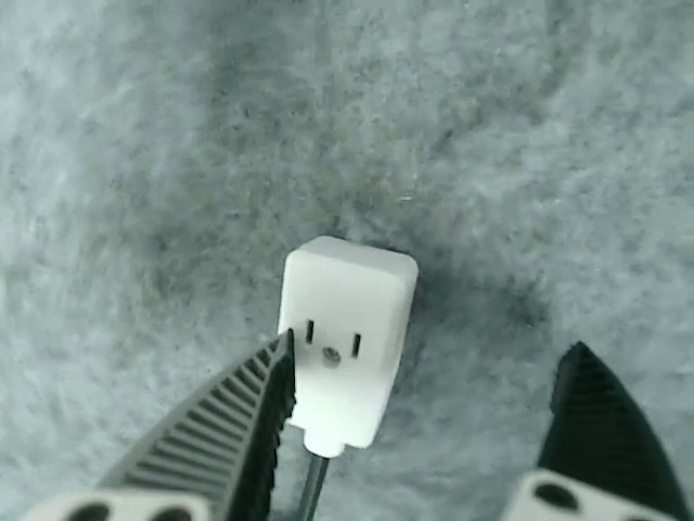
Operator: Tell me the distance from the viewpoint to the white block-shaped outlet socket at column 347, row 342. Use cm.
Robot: 12.6
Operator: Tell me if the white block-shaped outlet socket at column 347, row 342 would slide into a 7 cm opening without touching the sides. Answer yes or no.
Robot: yes
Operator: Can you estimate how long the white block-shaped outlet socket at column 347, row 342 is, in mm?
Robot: 60
